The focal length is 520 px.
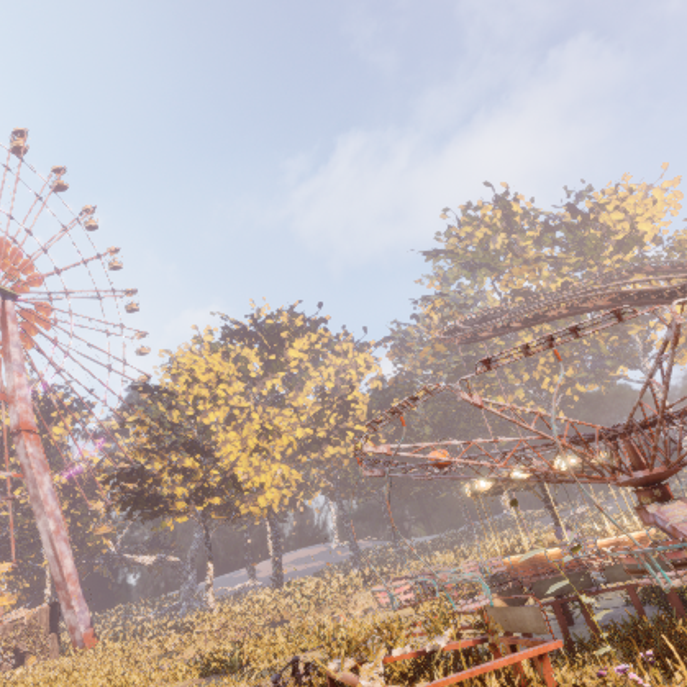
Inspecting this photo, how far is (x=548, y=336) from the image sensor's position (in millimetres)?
6906

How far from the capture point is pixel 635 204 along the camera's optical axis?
60.0 meters

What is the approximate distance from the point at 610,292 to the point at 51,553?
1532 inches

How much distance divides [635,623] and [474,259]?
208ft

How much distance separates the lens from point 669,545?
584cm

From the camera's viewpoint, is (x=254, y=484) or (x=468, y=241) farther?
(x=468, y=241)

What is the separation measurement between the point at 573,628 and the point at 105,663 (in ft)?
85.2

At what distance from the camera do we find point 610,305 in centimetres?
2916

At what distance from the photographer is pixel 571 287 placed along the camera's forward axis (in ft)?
204

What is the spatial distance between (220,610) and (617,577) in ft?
106

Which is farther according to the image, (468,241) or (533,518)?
(533,518)

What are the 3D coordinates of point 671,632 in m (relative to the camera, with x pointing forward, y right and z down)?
(9.21, 4.88, 4.30)

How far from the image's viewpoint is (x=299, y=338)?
198ft

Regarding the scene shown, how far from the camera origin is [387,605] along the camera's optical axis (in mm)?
40986

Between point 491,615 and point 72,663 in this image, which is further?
point 72,663

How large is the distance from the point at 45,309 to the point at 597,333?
5647 centimetres

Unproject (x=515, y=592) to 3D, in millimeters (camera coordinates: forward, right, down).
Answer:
(12052, 3450, 5076)

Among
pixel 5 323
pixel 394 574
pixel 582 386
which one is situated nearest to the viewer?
pixel 5 323

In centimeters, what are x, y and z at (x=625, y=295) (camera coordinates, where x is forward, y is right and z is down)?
(2876, 1409, -267)

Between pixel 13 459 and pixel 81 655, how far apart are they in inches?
1368

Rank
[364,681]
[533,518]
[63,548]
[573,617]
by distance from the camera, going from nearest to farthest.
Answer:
[364,681] < [573,617] < [63,548] < [533,518]

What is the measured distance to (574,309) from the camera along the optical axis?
3108cm

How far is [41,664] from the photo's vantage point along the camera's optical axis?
33201 mm
